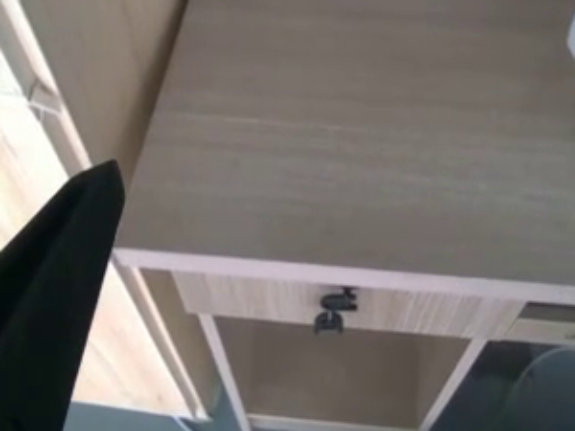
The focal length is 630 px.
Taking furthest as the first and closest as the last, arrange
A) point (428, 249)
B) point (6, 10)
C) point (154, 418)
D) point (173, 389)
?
point (154, 418), point (173, 389), point (428, 249), point (6, 10)

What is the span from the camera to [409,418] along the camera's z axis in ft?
3.215

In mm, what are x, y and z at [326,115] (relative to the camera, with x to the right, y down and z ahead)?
(34, -82, 531)

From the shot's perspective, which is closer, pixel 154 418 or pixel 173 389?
pixel 173 389

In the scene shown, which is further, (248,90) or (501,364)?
(501,364)

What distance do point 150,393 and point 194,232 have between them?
557 mm

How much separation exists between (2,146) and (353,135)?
0.262 meters

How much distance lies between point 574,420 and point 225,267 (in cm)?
86.9

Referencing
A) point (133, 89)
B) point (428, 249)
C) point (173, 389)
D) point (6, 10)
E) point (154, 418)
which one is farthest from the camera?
point (154, 418)

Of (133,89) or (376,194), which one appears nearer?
(376,194)

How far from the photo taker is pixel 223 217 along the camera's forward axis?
18.76 inches

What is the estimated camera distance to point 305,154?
0.509m

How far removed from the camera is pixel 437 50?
575mm

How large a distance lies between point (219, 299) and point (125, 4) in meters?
0.253

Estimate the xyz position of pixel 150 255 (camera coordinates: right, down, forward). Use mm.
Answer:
(-98, 30, 467)

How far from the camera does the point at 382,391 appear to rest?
998 millimetres

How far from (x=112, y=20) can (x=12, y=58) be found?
121 millimetres

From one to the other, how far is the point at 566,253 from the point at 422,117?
15.8 cm

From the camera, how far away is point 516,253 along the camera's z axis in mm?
456

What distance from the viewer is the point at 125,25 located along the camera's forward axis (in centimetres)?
50.7

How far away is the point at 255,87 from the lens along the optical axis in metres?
0.550

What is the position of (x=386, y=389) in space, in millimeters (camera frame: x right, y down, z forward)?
(157, 273, 1000)

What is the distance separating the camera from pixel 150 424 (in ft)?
3.599
